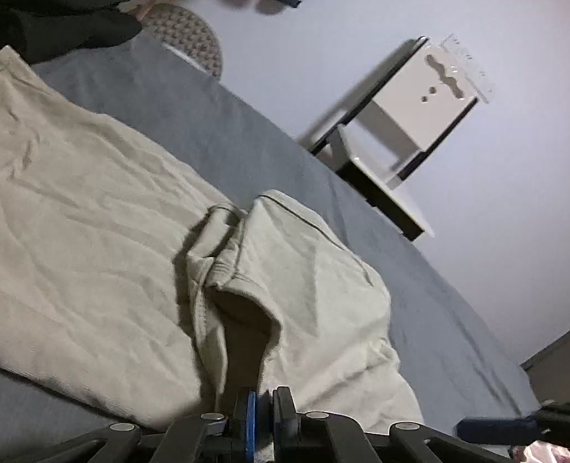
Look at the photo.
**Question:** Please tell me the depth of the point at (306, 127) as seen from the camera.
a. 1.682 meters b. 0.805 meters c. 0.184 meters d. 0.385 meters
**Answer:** a

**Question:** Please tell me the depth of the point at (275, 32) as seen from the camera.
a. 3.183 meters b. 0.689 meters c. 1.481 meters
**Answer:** c

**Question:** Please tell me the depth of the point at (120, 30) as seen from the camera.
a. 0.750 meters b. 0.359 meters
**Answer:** b

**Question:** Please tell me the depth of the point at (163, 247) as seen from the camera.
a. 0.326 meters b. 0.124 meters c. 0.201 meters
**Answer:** c

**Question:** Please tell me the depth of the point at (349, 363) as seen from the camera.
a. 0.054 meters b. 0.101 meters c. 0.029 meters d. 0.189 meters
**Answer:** d

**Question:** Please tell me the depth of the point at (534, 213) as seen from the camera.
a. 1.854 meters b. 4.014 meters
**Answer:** a

